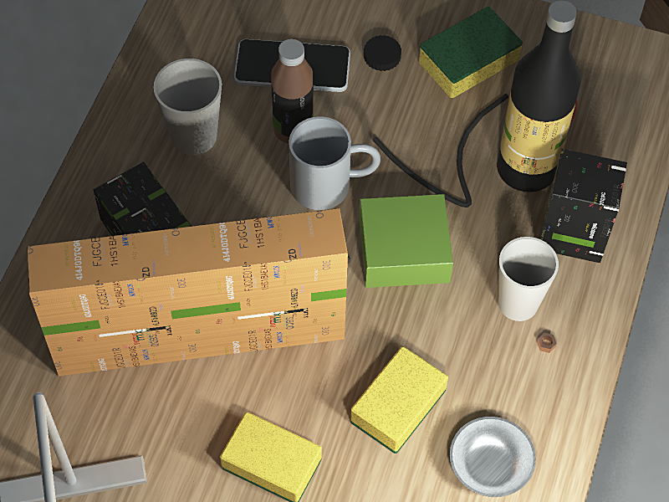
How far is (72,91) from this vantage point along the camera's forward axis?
8.668 feet

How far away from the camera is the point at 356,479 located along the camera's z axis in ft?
5.27

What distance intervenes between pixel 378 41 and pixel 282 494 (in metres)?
0.63

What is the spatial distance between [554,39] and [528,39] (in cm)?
34.5

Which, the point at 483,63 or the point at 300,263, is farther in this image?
the point at 483,63

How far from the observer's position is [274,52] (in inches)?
74.49

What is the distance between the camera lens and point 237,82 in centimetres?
187.2

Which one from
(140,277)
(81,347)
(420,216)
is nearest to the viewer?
(140,277)

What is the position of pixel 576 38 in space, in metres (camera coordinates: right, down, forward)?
(0.320, -0.281, 1.920)

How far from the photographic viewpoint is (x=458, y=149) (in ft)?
5.98

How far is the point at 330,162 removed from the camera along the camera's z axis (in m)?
1.81

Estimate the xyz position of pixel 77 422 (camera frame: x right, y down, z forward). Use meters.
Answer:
(-0.289, 0.193, 1.637)

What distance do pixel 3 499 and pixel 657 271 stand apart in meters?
1.29

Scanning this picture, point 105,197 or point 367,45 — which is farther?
point 367,45

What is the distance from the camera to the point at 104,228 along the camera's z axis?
1.76 metres

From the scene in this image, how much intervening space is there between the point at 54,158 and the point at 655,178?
1.17 meters

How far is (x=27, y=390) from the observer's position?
1.66 metres

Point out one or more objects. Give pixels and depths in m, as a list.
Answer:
- sponge (470,52): 1.858 m
- cup (527,270): 1.698 m
